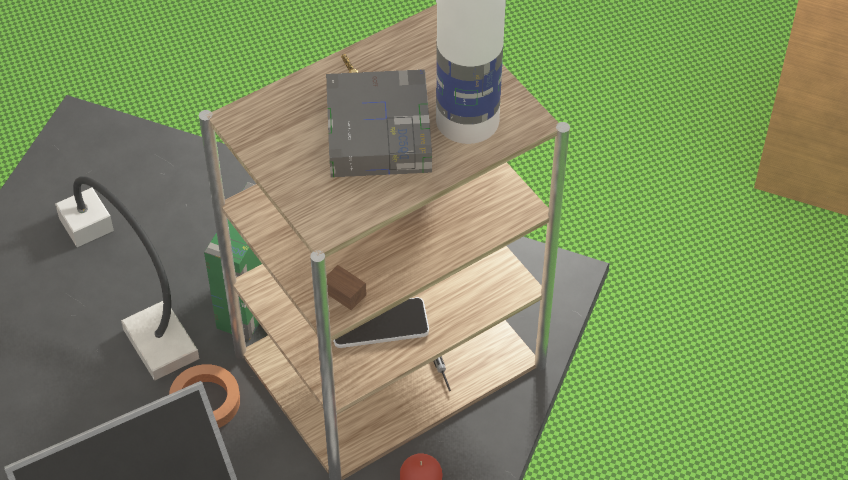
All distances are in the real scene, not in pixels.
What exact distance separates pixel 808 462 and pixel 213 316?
4.834 ft

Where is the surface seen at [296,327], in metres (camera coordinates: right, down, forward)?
(-0.196, 0.135, 2.701)

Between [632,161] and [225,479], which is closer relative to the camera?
[225,479]

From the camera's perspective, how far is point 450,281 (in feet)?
9.036

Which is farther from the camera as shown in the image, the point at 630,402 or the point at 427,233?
the point at 630,402

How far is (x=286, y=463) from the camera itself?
109.98 inches

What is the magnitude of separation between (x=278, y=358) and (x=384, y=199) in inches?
24.83

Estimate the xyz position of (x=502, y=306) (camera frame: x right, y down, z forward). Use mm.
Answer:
(122, 103, 2725)

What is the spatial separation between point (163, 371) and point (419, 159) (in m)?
0.747

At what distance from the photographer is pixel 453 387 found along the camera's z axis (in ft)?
9.404

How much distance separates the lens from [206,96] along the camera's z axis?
4415 millimetres

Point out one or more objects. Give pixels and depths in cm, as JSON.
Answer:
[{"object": "phone", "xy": [390, 326], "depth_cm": 269.2}]

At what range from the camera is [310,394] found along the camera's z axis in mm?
2858

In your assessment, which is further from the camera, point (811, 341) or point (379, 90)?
point (811, 341)

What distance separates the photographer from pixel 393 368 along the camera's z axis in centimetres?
265.5

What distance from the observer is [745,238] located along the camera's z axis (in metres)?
4.142

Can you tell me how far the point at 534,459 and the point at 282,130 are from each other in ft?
5.088

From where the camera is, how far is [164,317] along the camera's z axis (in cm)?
289.5
